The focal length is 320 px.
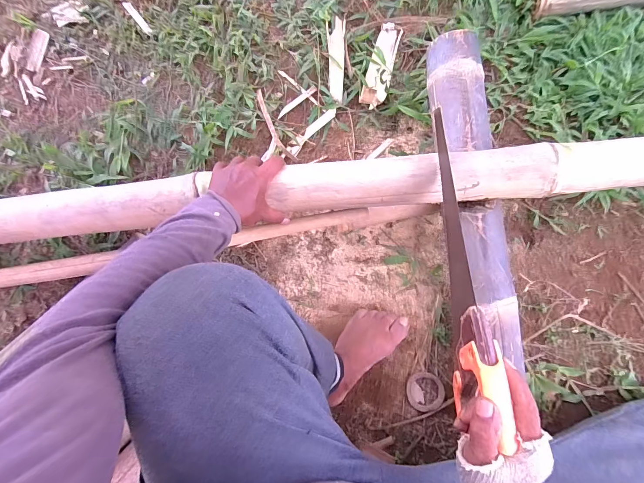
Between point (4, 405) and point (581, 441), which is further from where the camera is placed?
point (581, 441)

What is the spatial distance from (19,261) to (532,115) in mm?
1170

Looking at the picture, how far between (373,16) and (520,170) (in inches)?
20.97

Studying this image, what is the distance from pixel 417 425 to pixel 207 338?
0.51 meters

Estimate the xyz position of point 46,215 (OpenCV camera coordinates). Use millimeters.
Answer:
(-454, -43, 519)

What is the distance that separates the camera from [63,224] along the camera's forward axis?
525mm

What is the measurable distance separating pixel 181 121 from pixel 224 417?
2.175 feet

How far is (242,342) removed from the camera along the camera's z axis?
256mm

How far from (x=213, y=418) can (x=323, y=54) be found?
30.04 inches

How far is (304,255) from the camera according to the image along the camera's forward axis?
2.175 feet

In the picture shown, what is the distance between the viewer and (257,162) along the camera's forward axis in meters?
0.49

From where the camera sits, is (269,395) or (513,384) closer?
(269,395)

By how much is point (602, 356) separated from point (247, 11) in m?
1.06

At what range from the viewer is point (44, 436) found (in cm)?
17.8

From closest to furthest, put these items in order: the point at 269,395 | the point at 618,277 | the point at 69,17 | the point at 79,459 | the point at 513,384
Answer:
the point at 79,459, the point at 269,395, the point at 513,384, the point at 618,277, the point at 69,17

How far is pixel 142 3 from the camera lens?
778 mm

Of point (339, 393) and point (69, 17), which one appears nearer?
point (339, 393)

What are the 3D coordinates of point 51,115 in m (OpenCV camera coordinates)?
(-0.626, -0.291, 0.731)

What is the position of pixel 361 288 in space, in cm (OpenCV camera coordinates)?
(8.1, 9.6, 64.5)

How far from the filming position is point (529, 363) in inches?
23.72

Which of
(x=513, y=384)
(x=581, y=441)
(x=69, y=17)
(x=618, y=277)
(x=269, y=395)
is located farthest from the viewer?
(x=69, y=17)

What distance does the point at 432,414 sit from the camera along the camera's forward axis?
590mm

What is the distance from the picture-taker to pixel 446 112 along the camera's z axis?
1.869 feet
